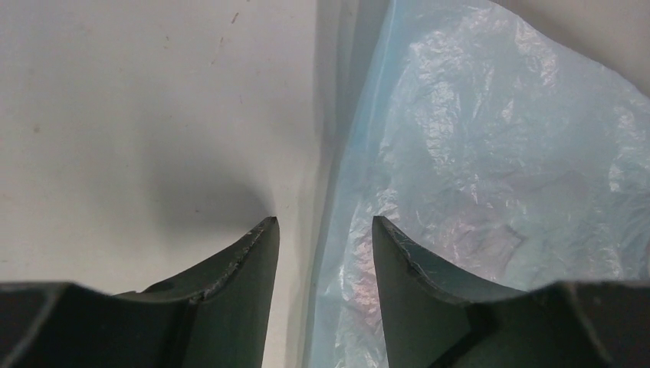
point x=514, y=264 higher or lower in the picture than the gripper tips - Lower.
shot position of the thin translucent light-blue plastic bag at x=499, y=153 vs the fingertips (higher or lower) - Higher.
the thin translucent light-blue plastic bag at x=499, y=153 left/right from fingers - Right: 10.6 centimetres.
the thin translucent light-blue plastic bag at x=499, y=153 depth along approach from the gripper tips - 6.1 centimetres.
